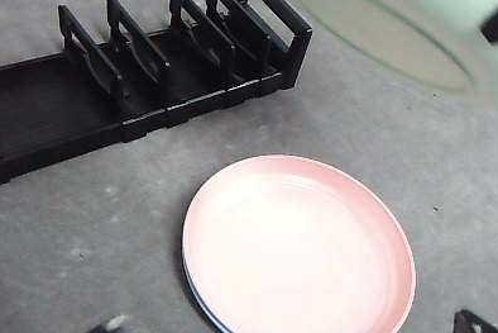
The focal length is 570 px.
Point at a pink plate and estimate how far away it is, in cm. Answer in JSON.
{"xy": [300, 261], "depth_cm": 50.6}
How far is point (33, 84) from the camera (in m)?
0.545
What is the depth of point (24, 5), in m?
0.619
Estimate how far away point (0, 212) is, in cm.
46.2
